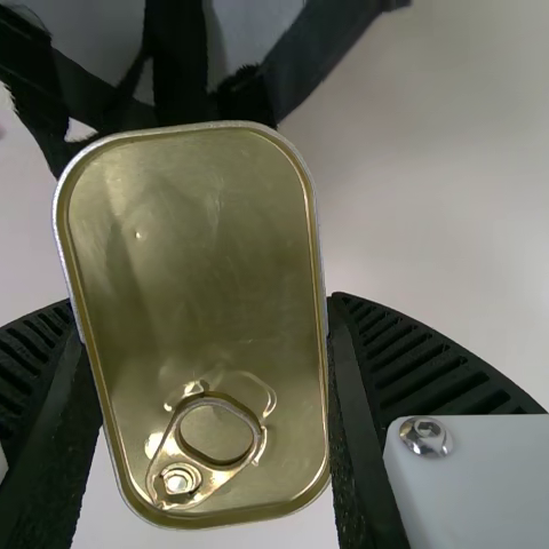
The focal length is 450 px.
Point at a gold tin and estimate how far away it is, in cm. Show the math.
Location: (187, 229)
Endpoints: (173, 128), (223, 524)
Size in the image = sqrt((223 - 173)**2 + (524 - 128)**2) = 399 px
Real size ~ 9.3 cm
Depth = focal length * real size / size in the image = 450 * 9.3 / 399 = 10.5 cm
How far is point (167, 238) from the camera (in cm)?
9.8
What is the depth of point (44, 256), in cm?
26.1
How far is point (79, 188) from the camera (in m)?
0.09
